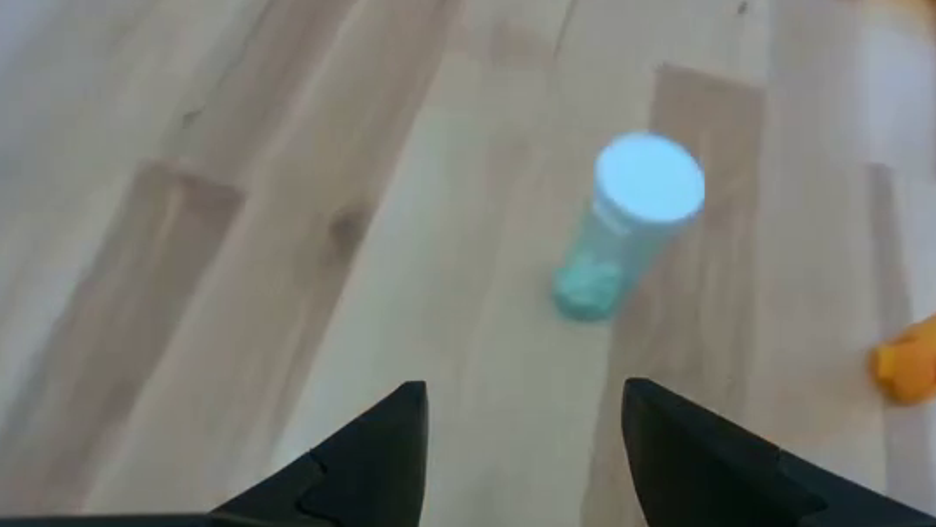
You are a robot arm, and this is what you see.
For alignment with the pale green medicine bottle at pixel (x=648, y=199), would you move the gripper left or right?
right

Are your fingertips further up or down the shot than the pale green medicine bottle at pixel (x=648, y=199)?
down

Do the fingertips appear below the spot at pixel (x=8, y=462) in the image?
no

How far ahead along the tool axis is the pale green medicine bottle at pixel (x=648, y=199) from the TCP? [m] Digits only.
0.034

